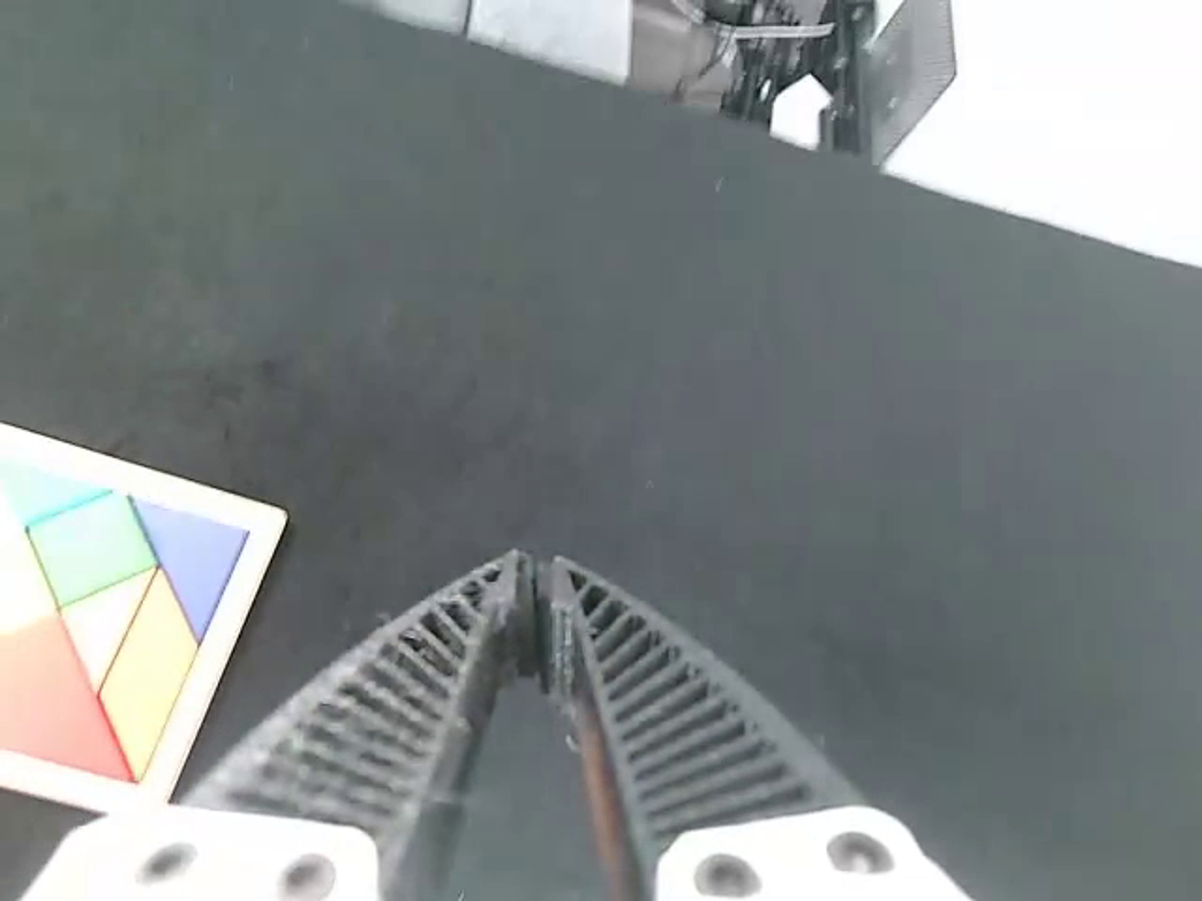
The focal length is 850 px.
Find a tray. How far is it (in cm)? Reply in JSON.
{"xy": [228, 629], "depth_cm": 32.6}
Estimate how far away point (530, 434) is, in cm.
39.6
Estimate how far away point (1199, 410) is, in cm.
47.2
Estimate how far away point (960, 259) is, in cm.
48.9
